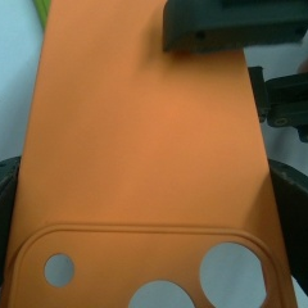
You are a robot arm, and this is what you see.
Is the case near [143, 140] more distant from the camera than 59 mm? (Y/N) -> Y
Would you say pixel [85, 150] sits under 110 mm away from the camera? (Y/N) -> Y
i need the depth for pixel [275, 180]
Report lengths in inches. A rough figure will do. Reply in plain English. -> The distance from the camera to pixel [275, 180] is 3 in.
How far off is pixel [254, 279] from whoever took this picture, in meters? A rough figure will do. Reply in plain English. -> The z-distance from the camera to pixel [254, 279] is 0.16 m.
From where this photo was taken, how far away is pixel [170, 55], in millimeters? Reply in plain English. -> From where the picture was taken, pixel [170, 55] is about 90 mm away.
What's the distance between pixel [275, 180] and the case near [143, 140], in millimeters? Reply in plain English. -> Pixel [275, 180] and the case near [143, 140] are 37 mm apart.
